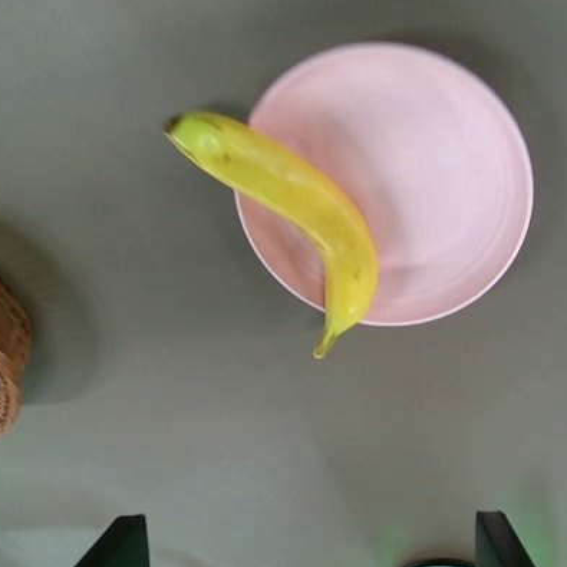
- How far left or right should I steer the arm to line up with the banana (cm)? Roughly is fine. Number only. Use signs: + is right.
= -5
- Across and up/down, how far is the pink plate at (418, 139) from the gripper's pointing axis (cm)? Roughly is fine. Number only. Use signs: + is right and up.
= 6, 15
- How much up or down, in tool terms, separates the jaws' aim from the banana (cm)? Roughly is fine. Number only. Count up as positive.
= 14
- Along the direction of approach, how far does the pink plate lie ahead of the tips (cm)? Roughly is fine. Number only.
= 21
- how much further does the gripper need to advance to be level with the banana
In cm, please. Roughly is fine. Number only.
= 18
